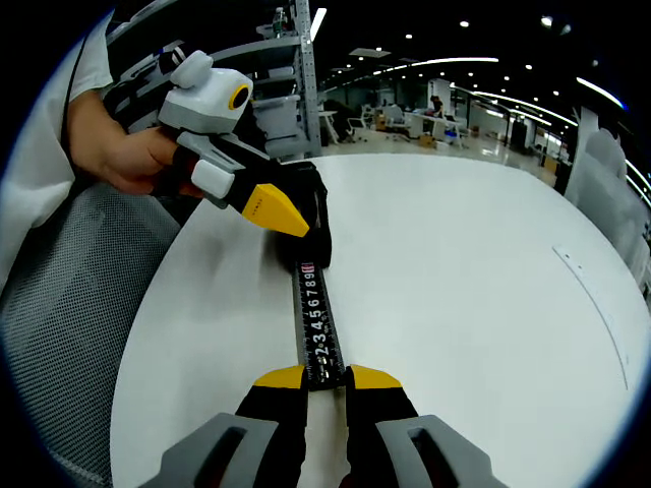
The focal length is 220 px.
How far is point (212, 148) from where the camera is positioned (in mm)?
125

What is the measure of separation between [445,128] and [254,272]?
16.671 ft

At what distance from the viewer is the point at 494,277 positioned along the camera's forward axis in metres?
0.17

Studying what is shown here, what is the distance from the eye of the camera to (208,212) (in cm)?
33.7

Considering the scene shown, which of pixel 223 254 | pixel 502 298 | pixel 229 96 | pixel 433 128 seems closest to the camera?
pixel 229 96

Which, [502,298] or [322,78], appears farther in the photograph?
[322,78]

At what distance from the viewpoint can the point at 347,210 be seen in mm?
291

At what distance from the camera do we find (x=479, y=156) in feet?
10.26

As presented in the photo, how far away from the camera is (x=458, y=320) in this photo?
0.468ft

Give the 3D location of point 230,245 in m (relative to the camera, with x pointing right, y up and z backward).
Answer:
(-0.123, 0.015, -0.252)

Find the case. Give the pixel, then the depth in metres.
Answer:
[312, 210], 0.179 metres

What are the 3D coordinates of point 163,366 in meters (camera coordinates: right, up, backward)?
(-0.138, -0.092, -0.124)

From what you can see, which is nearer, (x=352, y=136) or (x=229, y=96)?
(x=229, y=96)

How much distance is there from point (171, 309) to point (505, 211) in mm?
493

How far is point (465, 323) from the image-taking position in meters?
0.14

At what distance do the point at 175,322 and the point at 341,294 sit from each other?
0.16m

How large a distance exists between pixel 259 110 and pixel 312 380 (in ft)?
4.11

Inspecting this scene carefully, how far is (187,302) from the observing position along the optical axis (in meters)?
0.18
